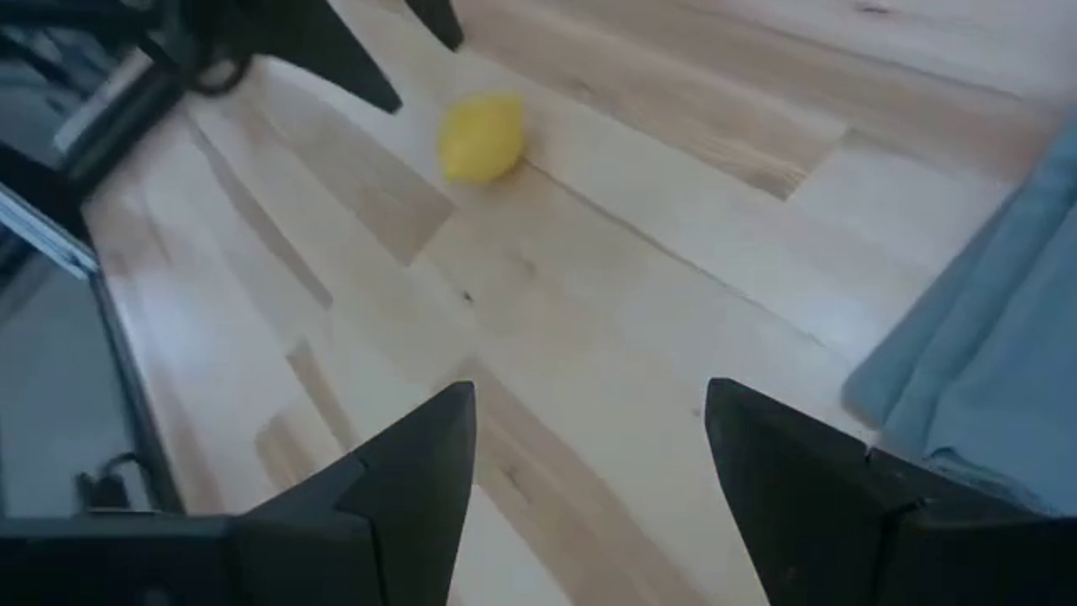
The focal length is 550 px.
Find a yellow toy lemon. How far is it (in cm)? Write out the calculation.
Pixel: (480, 143)
Edges: (482, 95), (482, 182)
Size in the image = 182 - 95 = 87 px
Real size: about 4.5 cm
Distance from the camera = focal length * real size / size in the image = 550 * 4.5 / 87 = 28.4 cm
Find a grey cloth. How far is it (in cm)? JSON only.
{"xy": [963, 386], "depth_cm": 17.0}
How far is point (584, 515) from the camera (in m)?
0.215
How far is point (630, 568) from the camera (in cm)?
20.1
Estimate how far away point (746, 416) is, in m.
0.088
